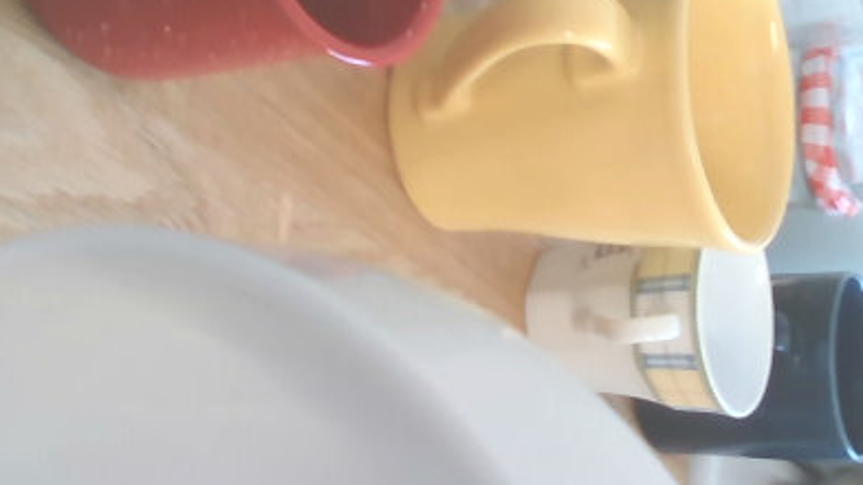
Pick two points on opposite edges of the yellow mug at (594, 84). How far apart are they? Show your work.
Actual size ≈ 13.8 cm
Opposite edges: (392, 84), (791, 84)
Apparent size = 791 - 392 = 399 px
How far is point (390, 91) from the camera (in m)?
0.457
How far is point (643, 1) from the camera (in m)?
0.387
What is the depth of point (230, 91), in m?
0.397
